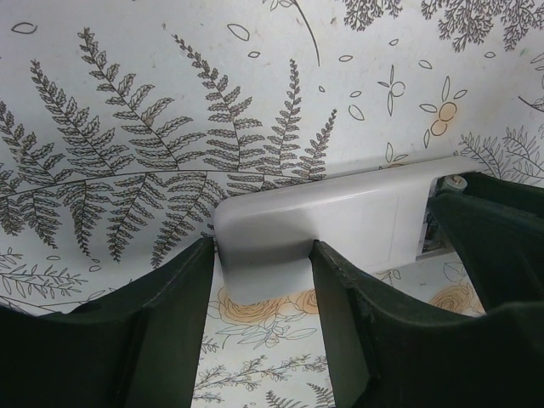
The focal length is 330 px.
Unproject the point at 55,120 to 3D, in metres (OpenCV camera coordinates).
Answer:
(-0.074, -0.031, 0.116)

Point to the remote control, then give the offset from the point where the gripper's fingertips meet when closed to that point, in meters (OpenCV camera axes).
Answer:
[340,212], offset (0.034, -0.015, -0.003)

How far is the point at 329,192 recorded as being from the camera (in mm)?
143

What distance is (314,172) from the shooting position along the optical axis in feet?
0.506

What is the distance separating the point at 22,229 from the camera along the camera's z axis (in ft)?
0.433

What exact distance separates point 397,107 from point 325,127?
3.5 centimetres

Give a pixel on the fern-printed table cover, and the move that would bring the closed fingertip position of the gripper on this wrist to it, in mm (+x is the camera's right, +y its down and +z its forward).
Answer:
(127,102), offset (-48, -56, -30)

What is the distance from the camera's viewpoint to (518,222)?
0.127 meters

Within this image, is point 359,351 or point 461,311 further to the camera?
point 461,311

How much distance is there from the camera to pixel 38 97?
11.2cm

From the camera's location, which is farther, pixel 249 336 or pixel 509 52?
pixel 249 336

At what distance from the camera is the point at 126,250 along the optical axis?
149 millimetres

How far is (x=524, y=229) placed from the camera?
125 millimetres

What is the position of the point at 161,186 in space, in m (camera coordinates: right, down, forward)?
(-0.043, -0.009, 0.138)

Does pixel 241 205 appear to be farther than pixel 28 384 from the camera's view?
Yes

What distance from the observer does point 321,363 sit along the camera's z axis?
230mm

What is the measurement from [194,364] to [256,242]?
0.053 meters

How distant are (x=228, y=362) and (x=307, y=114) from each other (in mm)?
154

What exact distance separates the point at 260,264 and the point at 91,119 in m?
0.089
